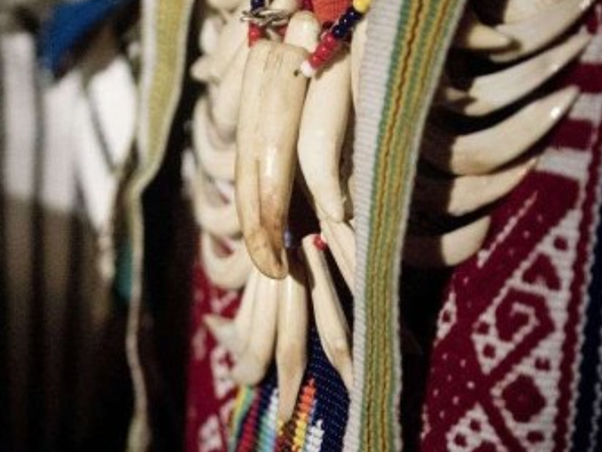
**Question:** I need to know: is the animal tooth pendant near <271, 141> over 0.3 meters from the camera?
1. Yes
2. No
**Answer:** 1.

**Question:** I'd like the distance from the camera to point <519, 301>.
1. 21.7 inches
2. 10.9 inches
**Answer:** 1.

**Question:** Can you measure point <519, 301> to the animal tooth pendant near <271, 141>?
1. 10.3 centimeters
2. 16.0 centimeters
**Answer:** 1.

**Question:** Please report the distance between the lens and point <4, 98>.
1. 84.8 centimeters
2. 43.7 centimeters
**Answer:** 1.

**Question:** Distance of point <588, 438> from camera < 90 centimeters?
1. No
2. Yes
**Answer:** 2.

